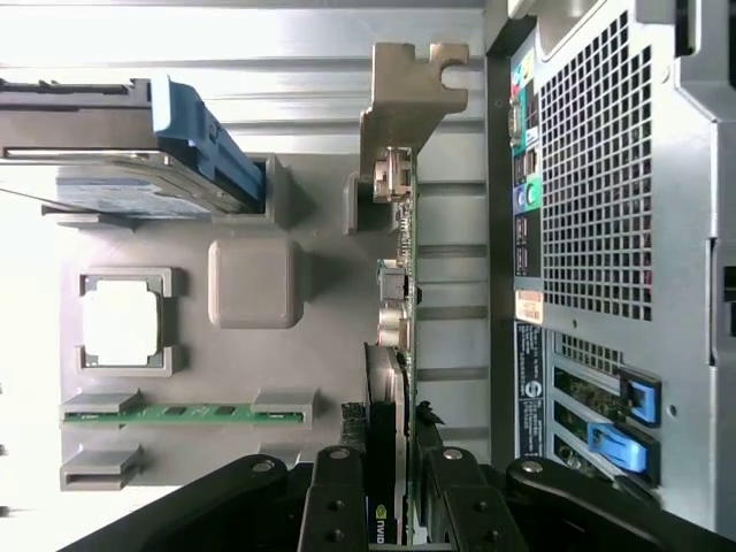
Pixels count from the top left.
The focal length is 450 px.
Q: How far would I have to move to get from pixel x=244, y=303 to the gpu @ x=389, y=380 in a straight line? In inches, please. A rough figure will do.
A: 2 inches.
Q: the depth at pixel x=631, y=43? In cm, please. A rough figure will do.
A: 16 centimeters.
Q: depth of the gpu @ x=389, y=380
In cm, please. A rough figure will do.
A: 14 centimeters.
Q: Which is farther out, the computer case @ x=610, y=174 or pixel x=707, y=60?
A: The computer case @ x=610, y=174.
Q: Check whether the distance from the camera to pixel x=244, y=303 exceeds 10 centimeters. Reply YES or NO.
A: YES.
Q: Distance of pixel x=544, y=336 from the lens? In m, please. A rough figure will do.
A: 0.28 meters.
